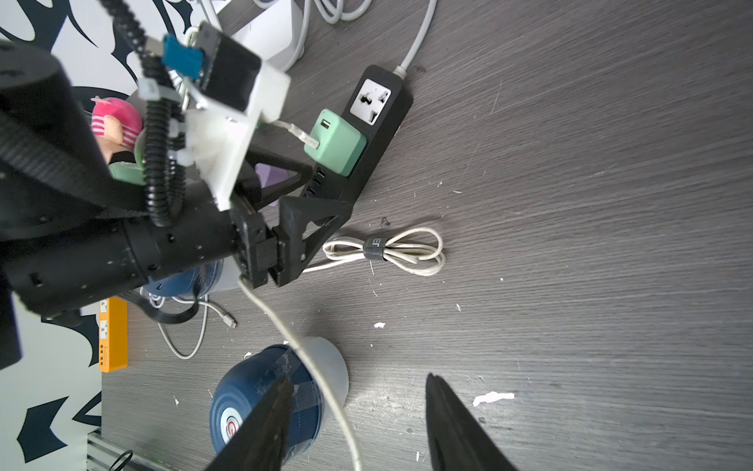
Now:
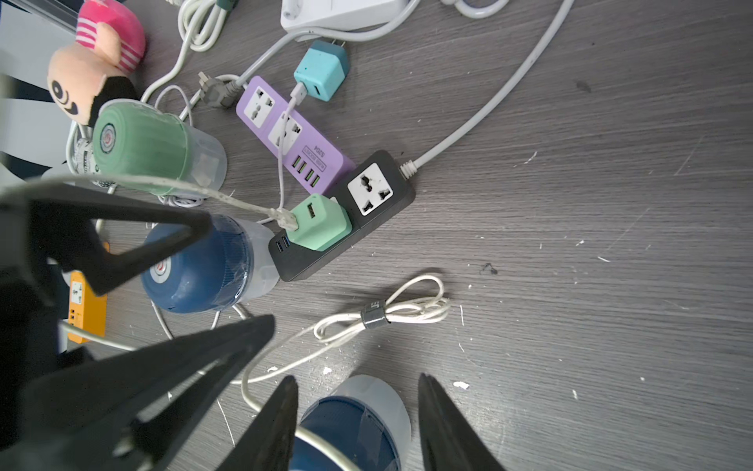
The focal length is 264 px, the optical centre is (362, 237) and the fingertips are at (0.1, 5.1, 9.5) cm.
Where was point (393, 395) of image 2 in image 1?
[332, 348]
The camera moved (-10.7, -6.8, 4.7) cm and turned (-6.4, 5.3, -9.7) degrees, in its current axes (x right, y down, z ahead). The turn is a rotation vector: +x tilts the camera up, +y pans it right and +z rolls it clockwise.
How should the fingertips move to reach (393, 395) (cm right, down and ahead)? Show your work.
Same point in image 1: (332, 348)
Lens distortion: small
Corrected for the turn = (332, 348) rotated by (6.4, -5.3, 9.7) degrees = (293, 308)
Parallax in x = 293 - 393 = -100 px
Pixels from centre = 293 - 362 = -69 px
Depth = (focal length × move right - pixels from centre × move ahead) / parallax = (264 × (-10.7) - (-69) × 4.7) / (-100) = (-2824.8 - (-324.3)) / (-100) = -2500.5 / (-100) = 25.0 cm
Right of the camera ≈ 3.0 cm
Down from the camera ≈ 13.9 cm
Offset = (right, down, depth) - fingertips = (3.0, 13.9, 25.0) - (0.1, 5.1, 9.5) = (2.9, 8.8, 15.5) cm
If I closed now, would that point be between the fingertips? no
